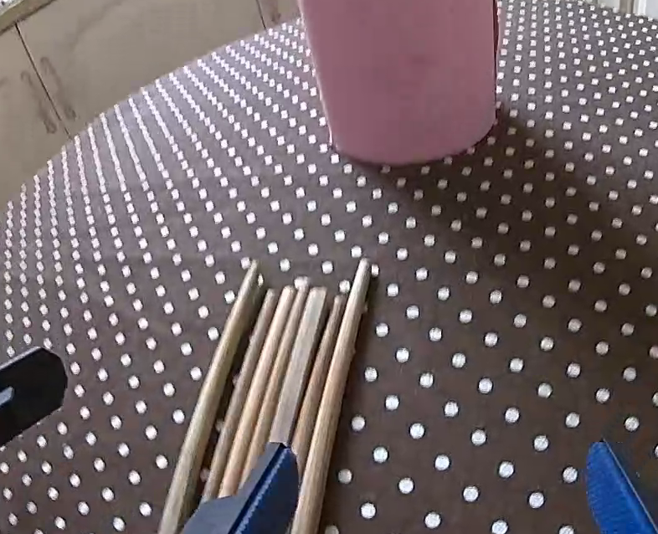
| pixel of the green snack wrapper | Not in this picture. |
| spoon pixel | Not in view. |
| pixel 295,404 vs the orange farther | Orange not visible. |
| lens-to-pink holder distance (centimetres) | 18 |
| pixel 200,21 depth from viewpoint (centimetres) | 88 |
